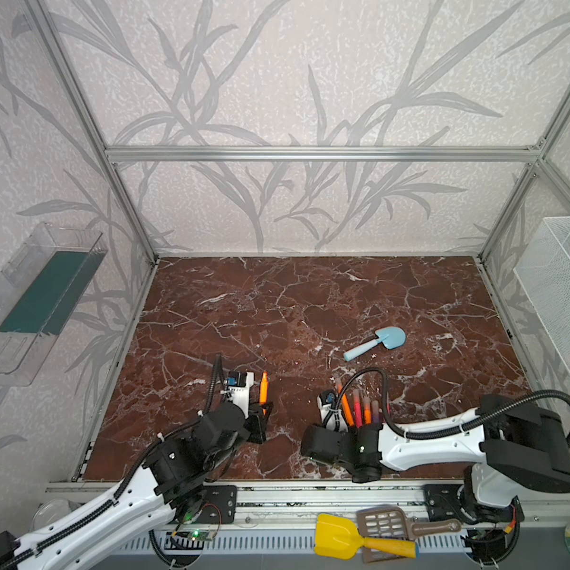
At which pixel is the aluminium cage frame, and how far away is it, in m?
(329, 493), 0.781 m
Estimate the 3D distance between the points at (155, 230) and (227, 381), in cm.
72.0
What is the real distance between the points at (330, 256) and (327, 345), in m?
0.366
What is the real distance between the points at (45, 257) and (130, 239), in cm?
38.6
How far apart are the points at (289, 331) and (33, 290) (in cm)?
61.8
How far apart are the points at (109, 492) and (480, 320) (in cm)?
101.3
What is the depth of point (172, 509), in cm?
62.0
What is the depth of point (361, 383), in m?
0.938
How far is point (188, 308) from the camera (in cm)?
109.8
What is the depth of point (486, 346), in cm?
101.0
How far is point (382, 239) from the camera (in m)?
1.240
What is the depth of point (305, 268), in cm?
120.7
